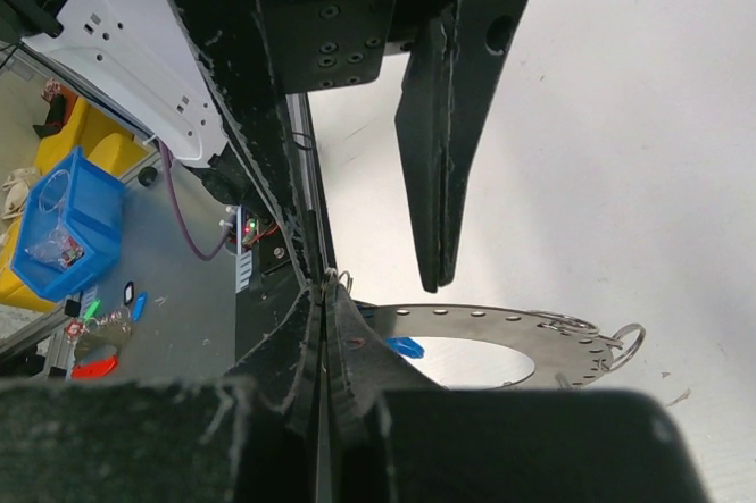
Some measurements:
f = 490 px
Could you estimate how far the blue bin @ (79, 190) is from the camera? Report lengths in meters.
The blue bin @ (79, 190) sits about 0.85 m away.
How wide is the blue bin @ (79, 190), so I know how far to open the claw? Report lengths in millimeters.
Something like 243 mm.
